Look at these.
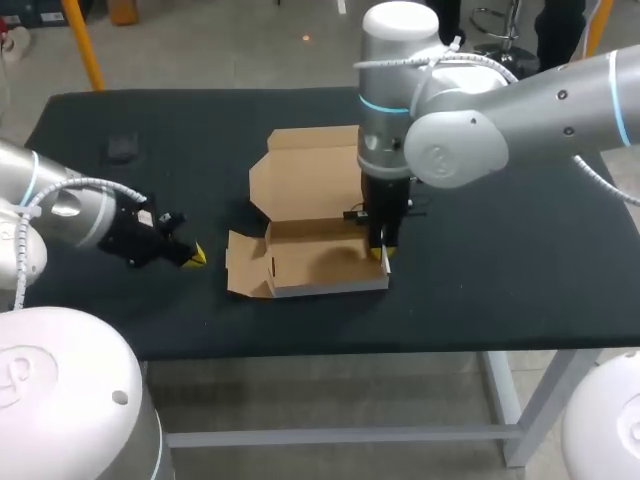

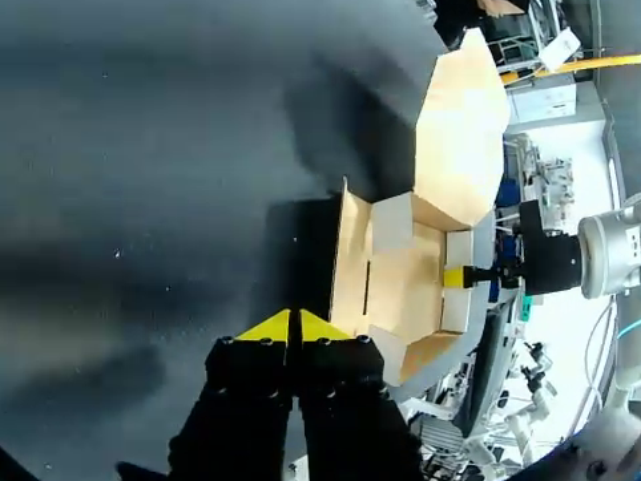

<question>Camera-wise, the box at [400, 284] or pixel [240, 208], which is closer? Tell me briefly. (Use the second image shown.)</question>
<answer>Pixel [240, 208], by the look of it.</answer>
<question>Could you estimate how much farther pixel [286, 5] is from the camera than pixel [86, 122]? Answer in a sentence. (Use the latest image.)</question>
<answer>The gap is 78 millimeters.</answer>
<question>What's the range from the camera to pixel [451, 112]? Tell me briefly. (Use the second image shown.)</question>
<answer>Roughly 182 millimeters.</answer>
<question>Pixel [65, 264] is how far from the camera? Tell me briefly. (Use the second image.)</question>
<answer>Close to 80 millimeters.</answer>
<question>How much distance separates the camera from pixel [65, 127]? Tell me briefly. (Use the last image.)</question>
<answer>Roughly 75 millimeters from the viewpoint.</answer>
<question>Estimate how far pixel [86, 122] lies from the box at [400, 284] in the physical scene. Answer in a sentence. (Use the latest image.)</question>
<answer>My estimate is 269 millimeters.</answer>
